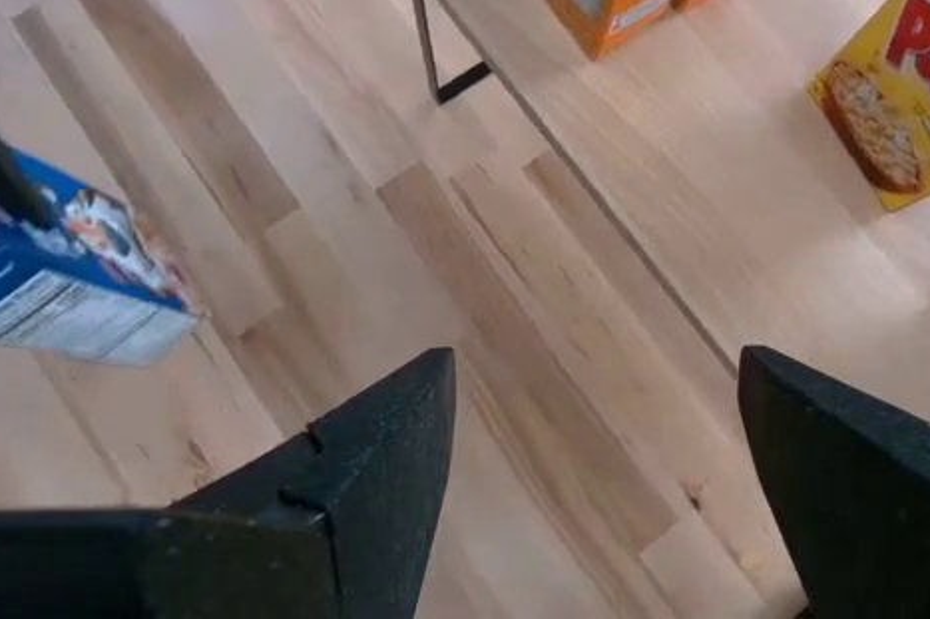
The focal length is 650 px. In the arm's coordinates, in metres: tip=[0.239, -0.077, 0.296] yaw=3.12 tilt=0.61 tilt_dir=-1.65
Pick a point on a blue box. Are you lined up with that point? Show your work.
Blue box: at (68, 289)
Going straight down, the gripper lands at: (542, 411)
Error right in the picture ≈ -0.183 m
Error up in the picture ≈ 0.039 m
Picture right, in the arm's axes = (cos(yaw), sin(yaw)) = (cos(3.12), sin(3.12)) = (-1.000, 0.022)
Picture up, in the arm's axes = (-sin(yaw), cos(yaw)) = (-0.022, -1.000)
Move = error right × picture right + error up × picture up = -0.183 × (-1.000, 0.022) + 0.039 × (-0.022, -1.000) = (0.182, -0.043) m
Target = tip + move = (0.239, -0.077) + (0.182, -0.043) = (0.421, -0.120) m
Distance to move = √(0.182² + (-0.043)²) = 0.187 m
Lined up (within 0.02 m)? 0.187 ≥ 0.02, so no
